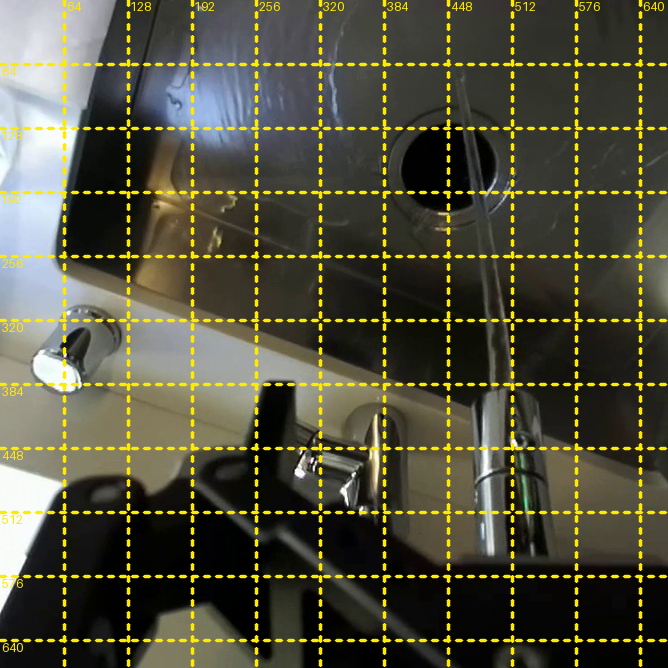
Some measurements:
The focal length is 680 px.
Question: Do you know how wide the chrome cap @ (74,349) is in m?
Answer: The chrome cap @ (74,349) is approximately 0.041 metres in width.

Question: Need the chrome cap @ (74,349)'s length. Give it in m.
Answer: The longest side of the chrome cap @ (74,349) is approximately 0.073 metres.

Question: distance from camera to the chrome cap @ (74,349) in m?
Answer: The camera is separated from the chrome cap @ (74,349) by 0.490 metres.

